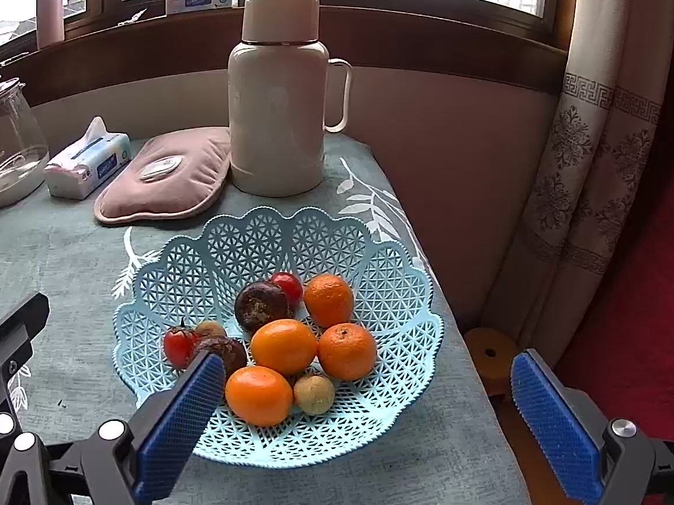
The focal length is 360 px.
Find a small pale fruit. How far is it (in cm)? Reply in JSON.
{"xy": [315, 394], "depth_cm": 20.3}
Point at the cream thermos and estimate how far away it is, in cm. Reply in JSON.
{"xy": [277, 103], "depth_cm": 36.4}
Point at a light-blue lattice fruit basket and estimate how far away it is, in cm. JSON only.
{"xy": [369, 256], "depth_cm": 28.8}
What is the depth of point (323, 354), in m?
0.225
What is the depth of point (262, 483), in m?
0.173
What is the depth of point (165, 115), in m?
0.565
